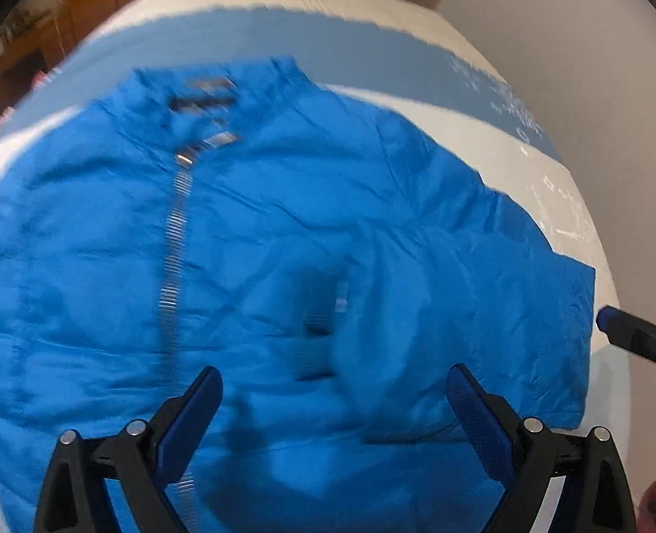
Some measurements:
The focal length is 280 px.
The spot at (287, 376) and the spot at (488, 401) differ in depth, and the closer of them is the spot at (488, 401).
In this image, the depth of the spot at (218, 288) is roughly 0.138 metres.
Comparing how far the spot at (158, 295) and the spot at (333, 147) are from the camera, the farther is the spot at (333, 147).
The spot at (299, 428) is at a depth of 0.115 metres.
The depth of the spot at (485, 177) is 0.250 metres.
